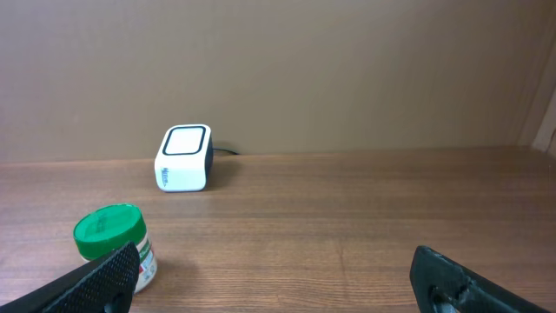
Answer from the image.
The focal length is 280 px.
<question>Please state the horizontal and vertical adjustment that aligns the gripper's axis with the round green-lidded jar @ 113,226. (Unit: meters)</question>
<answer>In the gripper's frame, pointing the fingers straight at the round green-lidded jar @ 113,226 calls for a shift of 0.168 meters to the left and 0.115 meters down.</answer>
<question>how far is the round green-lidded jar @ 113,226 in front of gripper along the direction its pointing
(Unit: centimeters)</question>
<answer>15.9 centimeters from the fingertips.</answer>
